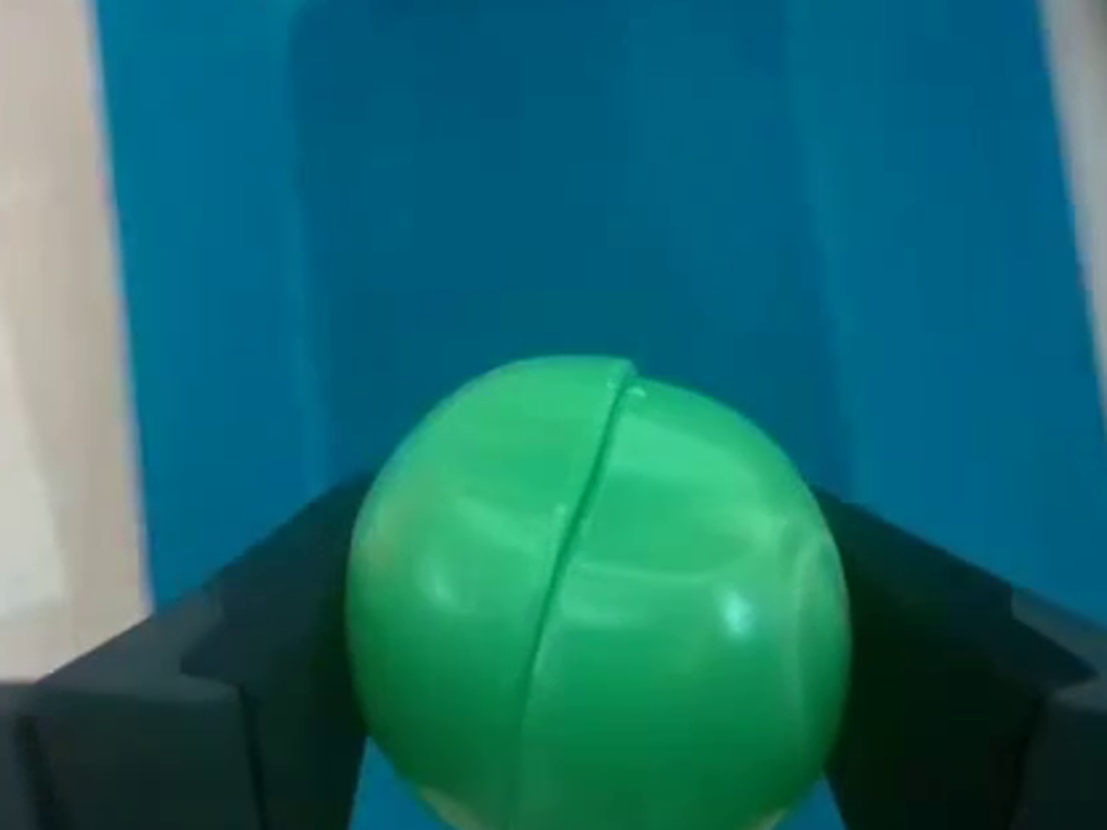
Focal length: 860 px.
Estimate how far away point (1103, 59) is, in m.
0.18
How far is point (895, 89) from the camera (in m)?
0.18
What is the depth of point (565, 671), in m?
0.07
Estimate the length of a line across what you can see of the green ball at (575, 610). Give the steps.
Real span ≈ 4.5 cm
Endpoints: (347, 610), (847, 610)
Apparent span = 847 - 347 = 500 px
